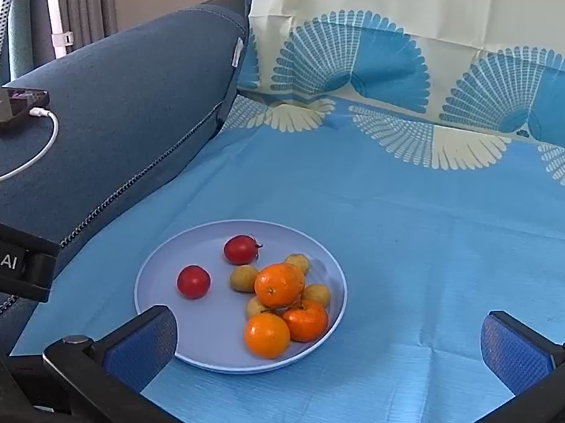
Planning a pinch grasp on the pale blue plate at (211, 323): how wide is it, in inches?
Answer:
7.6 inches
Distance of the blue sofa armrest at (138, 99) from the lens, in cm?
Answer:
53.2 centimeters
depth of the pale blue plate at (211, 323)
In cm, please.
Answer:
40.1 centimeters
